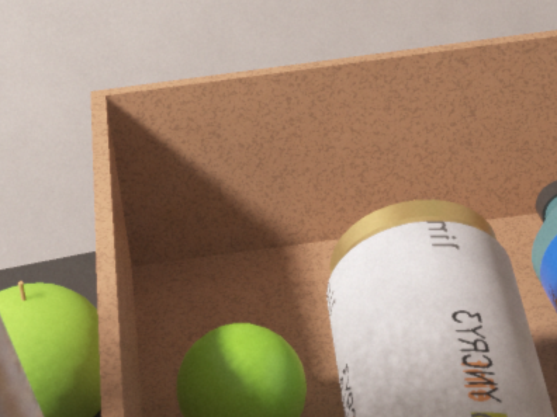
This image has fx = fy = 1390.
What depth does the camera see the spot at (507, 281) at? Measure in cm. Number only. 64.1
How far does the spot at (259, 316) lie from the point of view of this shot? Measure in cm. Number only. 80.1
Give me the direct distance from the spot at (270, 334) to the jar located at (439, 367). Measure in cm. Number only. 11.7
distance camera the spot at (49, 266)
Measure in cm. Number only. 87.3
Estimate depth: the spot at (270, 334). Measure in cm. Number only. 68.0
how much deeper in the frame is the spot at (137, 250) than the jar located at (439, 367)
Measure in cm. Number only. 26.7
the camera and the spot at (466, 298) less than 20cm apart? no
